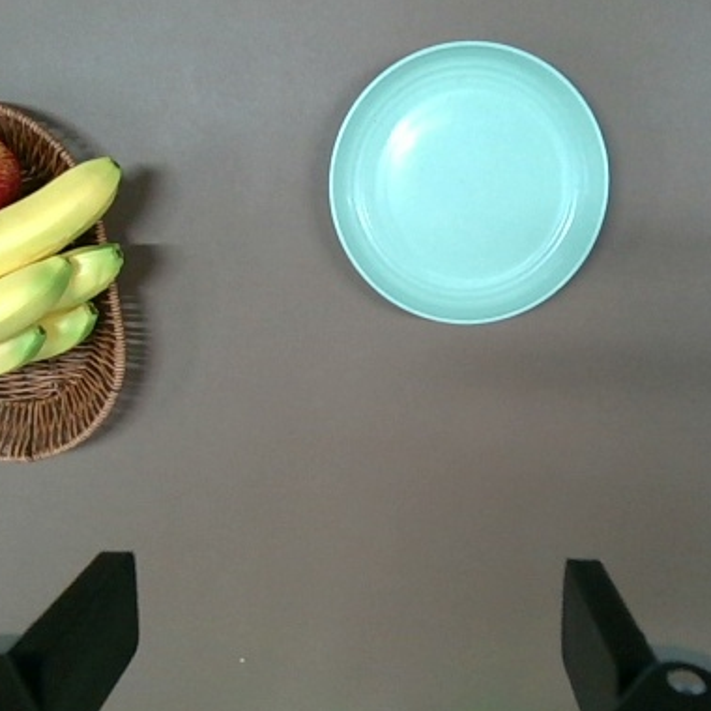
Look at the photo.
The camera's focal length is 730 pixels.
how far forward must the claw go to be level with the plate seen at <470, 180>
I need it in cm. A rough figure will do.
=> 38 centimeters
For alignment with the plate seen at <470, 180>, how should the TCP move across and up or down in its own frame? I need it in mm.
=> 64 millimeters right, then 136 millimeters up
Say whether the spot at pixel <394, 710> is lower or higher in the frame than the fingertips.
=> lower
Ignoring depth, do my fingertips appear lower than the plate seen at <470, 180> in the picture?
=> yes
